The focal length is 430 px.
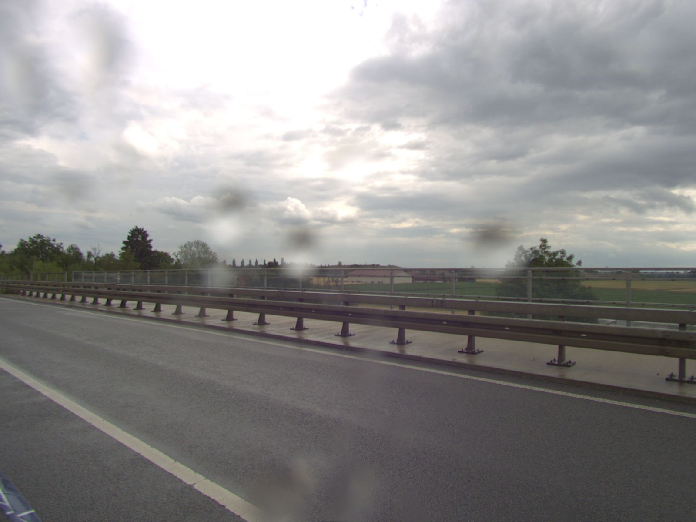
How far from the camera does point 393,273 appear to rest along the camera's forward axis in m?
11.8

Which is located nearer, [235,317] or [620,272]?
[620,272]

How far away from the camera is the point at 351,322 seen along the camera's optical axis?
818 centimetres

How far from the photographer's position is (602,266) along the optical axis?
341 inches

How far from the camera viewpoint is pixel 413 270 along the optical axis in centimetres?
1142

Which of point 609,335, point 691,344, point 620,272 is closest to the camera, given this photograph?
point 691,344

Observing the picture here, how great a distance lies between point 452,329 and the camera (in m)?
6.89

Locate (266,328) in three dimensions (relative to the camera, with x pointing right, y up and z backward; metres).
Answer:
(-1.90, -1.52, -10.03)

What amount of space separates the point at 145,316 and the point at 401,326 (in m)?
9.16

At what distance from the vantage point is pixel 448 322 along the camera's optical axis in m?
6.81

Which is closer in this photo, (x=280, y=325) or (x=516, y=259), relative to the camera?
(x=280, y=325)

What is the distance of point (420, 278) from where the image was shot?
442 inches

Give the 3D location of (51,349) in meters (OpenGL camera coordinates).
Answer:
(-5.58, -1.62, -8.02)

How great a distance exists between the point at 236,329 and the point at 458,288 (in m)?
5.33

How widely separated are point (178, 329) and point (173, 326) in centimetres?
73

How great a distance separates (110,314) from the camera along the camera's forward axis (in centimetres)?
1417

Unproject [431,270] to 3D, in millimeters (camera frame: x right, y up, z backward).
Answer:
(2112, -229, -11039)

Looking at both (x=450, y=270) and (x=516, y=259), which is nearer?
(x=450, y=270)

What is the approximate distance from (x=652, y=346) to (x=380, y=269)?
289 inches

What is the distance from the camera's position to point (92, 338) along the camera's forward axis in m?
9.18

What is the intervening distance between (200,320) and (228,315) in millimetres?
990

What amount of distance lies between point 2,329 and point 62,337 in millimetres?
3064

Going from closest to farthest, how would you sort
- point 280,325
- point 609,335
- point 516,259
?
point 609,335
point 280,325
point 516,259
